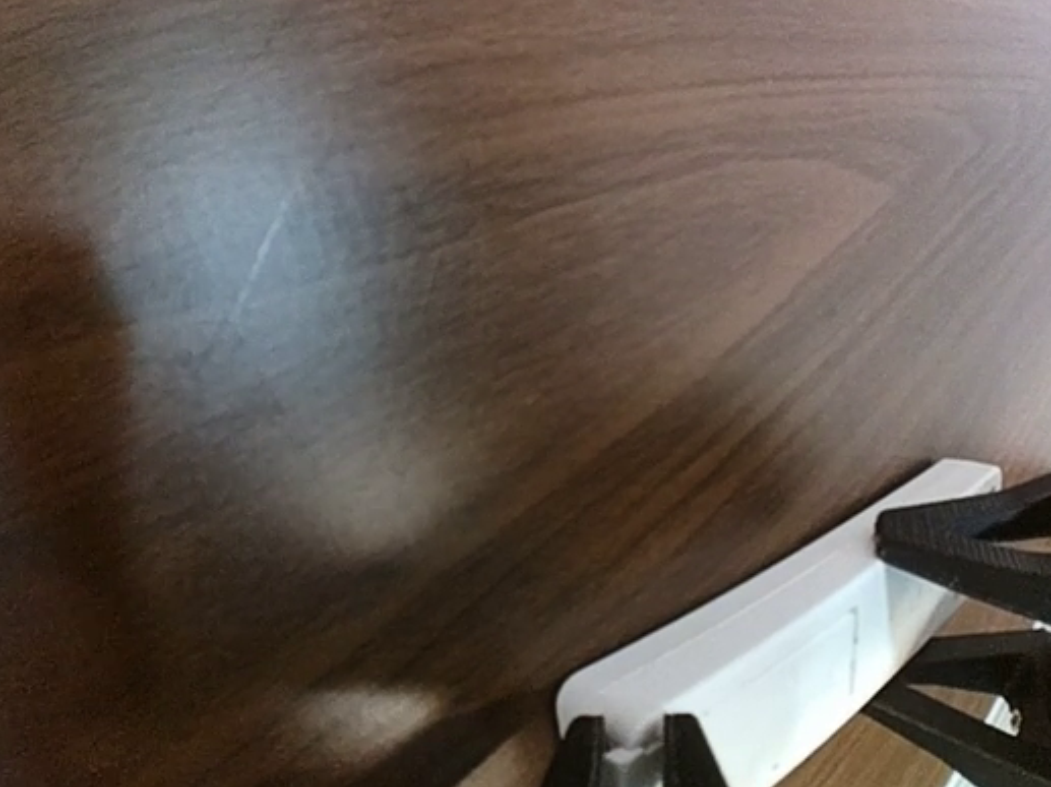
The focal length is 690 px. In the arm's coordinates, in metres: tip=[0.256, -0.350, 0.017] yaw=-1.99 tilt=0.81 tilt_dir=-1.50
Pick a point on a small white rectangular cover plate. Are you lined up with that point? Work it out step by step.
Small white rectangular cover plate: pixel (775, 661)
Where the gripper would land if it went straight down: (634, 743)
Offset right in the image: about 0.028 m
Offset up in the image: about 0.006 m
Image right, in the arm's axes = (cos(yaw), sin(yaw)) = (cos(-1.99), sin(-1.99)) = (-0.407, -0.913)
Image up, in the arm's axes = (-sin(yaw), cos(yaw)) = (0.913, -0.407)
Move = offset right * image right + offset up * image up = 0.028 * (-0.407, -0.913) + 0.006 * (0.913, -0.407) = (-0.006, -0.028) m
Goal = tip + move = (0.256, -0.350) + (-0.006, -0.028) = (0.250, -0.378) m
Length of the move = sqrt((-0.006)^2 + (-0.028)^2) = 0.029 m
Lined up (within 0.02 m)? 0.029 >= 0.02, so no
